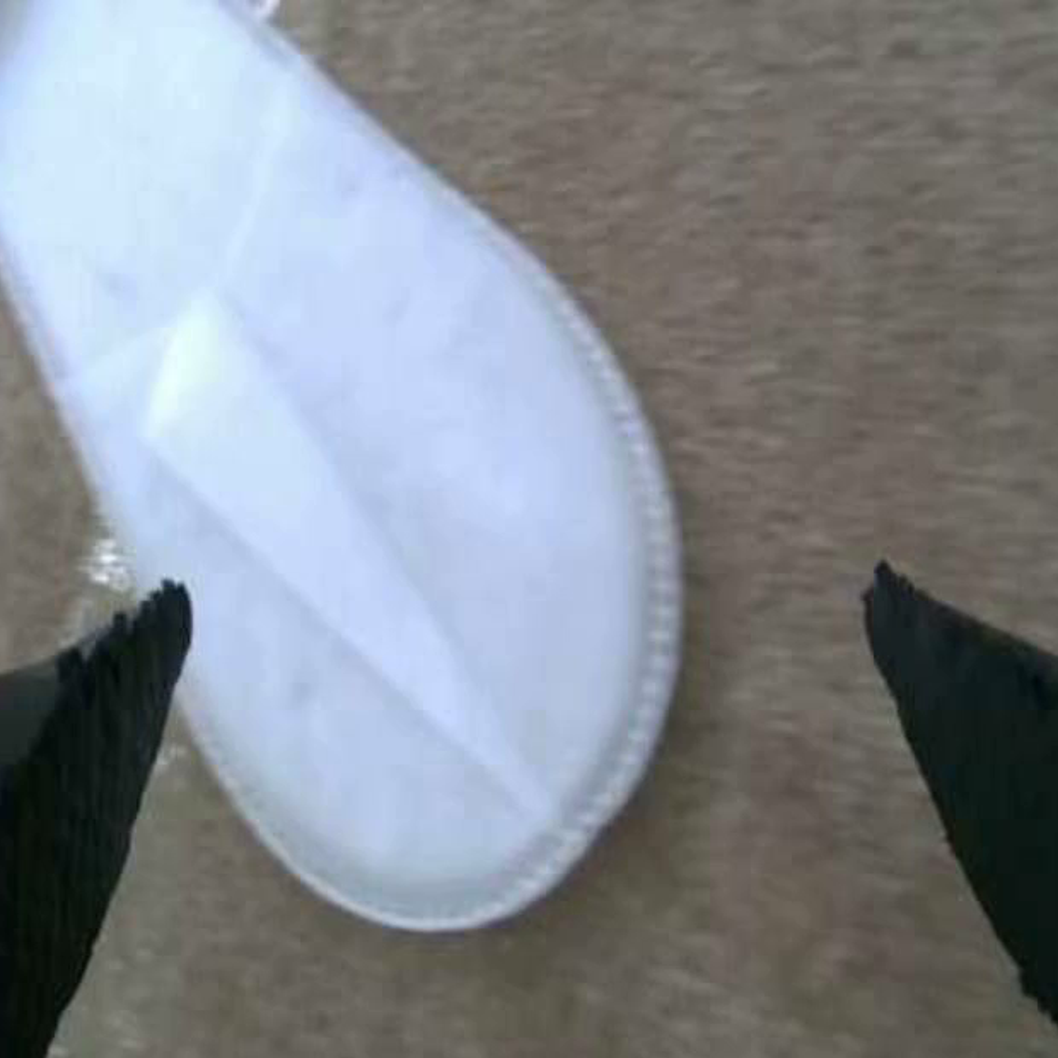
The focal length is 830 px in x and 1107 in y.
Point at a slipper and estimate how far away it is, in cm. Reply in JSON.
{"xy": [362, 494], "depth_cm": 17.8}
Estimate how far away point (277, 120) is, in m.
0.203
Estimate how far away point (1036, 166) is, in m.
0.162
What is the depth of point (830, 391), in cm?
16.5
